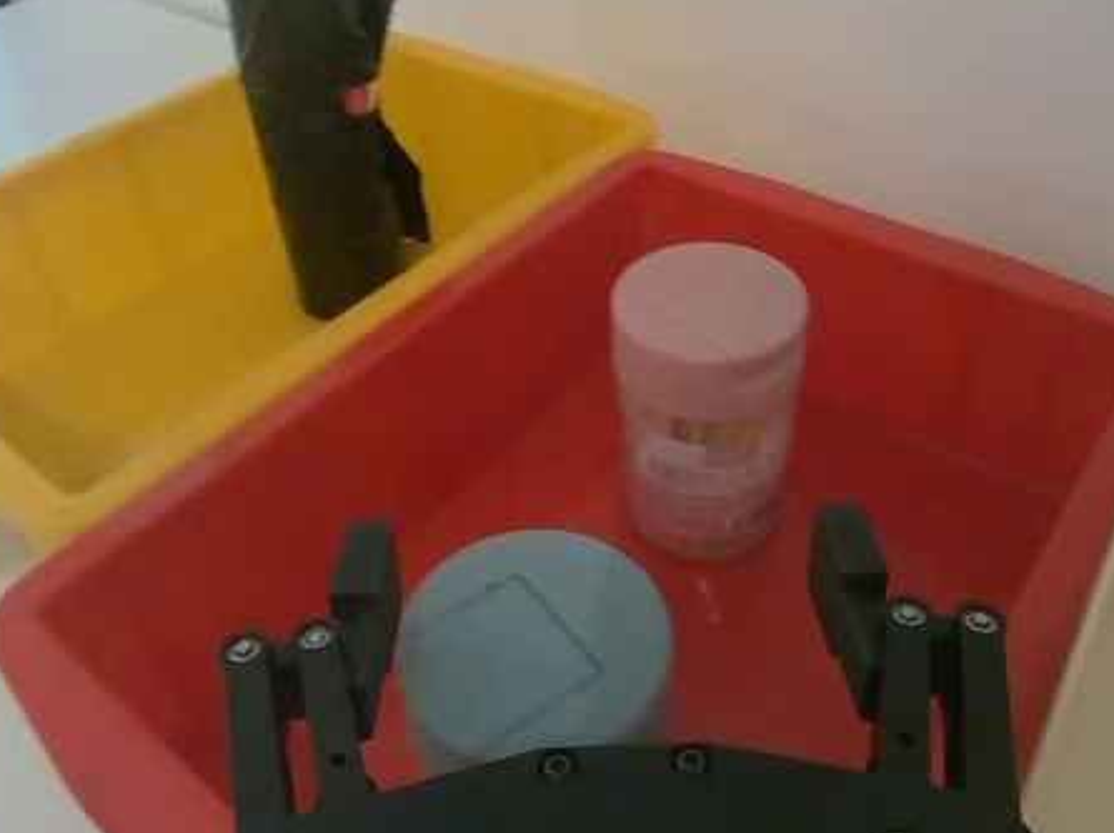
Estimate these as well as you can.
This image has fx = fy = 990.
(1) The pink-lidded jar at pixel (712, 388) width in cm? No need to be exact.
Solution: about 5cm
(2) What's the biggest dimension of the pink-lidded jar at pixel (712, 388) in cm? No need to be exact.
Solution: about 9cm
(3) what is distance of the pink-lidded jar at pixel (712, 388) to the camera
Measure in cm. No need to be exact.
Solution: about 24cm
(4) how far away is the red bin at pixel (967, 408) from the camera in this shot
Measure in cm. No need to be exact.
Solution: about 29cm
